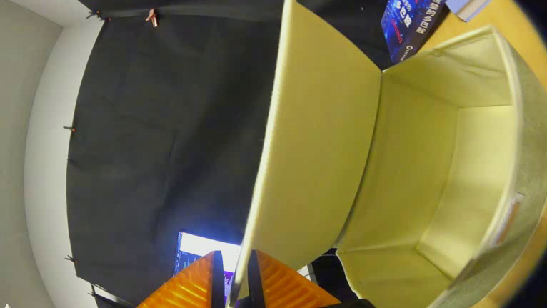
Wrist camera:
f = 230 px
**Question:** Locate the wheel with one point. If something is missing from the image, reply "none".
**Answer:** none

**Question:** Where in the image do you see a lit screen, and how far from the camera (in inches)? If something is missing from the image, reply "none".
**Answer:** column 200, row 246, 32.2 inches

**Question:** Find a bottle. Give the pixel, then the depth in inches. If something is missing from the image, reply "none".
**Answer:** none

